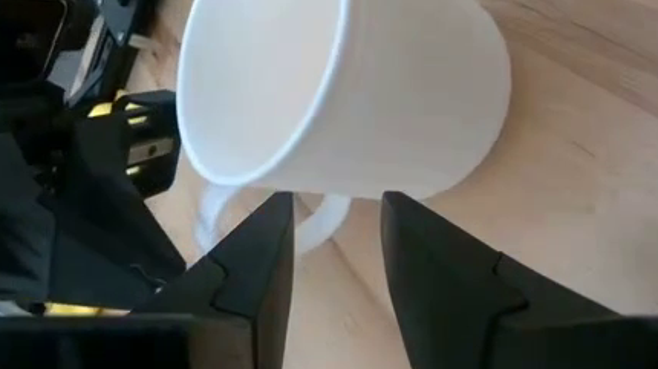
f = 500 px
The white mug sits 3 cm from the gripper's fingertips.
